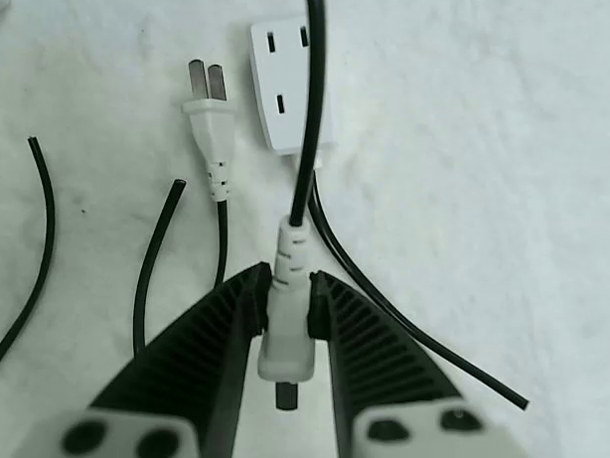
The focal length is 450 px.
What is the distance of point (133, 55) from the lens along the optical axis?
184 mm

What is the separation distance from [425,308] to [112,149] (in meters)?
0.149

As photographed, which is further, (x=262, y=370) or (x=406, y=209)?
(x=406, y=209)

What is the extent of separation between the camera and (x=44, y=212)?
0.203 m

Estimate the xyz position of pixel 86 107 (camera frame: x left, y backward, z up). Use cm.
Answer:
(9.3, -19.1, 5.2)

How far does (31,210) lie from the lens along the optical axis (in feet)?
0.666

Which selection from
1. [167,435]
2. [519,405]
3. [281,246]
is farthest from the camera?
[519,405]

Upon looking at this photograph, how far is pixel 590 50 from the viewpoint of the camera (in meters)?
0.163

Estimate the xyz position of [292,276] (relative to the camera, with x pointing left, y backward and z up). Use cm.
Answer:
(0.3, -12.4, -1.3)

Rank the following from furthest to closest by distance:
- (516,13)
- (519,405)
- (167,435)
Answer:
(519,405)
(516,13)
(167,435)

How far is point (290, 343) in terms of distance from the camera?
12.9cm

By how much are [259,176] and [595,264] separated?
5.37 inches

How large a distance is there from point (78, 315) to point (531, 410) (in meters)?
0.203

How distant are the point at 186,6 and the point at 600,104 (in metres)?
0.162

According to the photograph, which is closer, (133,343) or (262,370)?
(262,370)

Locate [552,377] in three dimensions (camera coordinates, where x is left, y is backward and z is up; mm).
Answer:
(-101, -187, -60)

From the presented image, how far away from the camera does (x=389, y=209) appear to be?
183 millimetres

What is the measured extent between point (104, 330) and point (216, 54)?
0.134 m

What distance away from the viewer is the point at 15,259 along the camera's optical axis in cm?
20.9

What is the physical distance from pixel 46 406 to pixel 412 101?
0.222m

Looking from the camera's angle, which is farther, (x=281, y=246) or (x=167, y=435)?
(x=281, y=246)

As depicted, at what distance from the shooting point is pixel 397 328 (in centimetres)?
10.7

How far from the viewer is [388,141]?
0.584 feet
